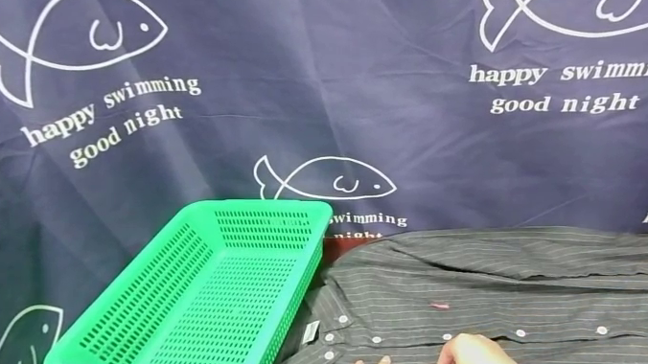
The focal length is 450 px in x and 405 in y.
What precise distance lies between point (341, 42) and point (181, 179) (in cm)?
39.2

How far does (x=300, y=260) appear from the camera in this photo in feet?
2.088

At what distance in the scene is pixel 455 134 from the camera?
24.17 inches

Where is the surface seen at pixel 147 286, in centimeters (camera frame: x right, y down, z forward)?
(-25.3, 17.1, 72.1)

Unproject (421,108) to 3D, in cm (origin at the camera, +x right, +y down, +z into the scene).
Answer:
(13.1, -11.0, 60.2)

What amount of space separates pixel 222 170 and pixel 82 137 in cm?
19.3

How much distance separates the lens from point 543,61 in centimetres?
50.0

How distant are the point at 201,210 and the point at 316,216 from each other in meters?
0.219

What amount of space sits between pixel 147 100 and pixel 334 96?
28.2 cm

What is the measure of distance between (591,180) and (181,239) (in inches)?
25.70

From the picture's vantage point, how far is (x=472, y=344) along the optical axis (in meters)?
0.460

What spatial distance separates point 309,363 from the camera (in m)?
0.588

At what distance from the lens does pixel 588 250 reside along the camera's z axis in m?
0.623

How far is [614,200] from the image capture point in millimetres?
610

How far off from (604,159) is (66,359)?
29.05 inches

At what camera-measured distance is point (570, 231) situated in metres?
0.664

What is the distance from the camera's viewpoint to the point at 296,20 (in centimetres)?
56.3

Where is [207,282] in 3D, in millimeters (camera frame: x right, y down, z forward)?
(-188, 185, 791)
